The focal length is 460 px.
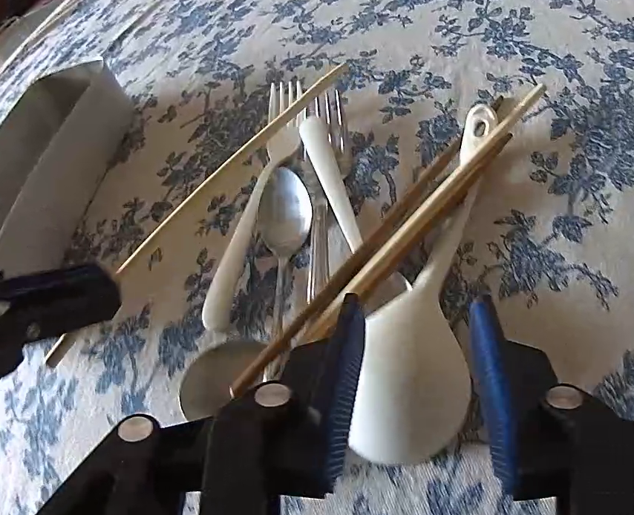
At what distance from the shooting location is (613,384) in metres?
0.145

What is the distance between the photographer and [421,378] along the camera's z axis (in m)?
0.154

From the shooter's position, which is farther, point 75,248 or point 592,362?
point 75,248

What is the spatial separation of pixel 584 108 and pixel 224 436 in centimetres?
24.3

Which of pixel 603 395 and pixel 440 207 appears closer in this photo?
pixel 603 395

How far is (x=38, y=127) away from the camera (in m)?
0.359

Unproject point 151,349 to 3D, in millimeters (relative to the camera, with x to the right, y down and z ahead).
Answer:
(-87, 49, 223)

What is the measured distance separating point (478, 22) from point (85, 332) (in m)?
0.329

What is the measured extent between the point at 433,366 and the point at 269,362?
66 mm

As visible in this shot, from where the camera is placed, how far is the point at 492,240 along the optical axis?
194 mm

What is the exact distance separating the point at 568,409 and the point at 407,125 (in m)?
0.205

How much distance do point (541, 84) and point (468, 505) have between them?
0.738ft

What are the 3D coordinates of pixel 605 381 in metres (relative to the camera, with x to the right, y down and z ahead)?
(0.107, 0.052, 0.146)

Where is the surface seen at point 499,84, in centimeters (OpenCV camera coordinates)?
(10.7, -10.3, 24.2)

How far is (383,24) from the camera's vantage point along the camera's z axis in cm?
30.7

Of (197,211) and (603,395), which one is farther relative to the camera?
(197,211)

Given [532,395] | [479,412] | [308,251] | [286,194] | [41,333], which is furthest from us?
[286,194]

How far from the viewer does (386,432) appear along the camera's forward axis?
0.508 ft

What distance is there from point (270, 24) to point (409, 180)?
0.734 feet

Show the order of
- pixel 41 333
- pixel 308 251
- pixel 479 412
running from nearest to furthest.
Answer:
pixel 41 333, pixel 479 412, pixel 308 251

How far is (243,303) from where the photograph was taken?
22.0 centimetres

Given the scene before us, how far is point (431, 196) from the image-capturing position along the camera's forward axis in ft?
0.655

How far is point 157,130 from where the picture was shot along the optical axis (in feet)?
1.052
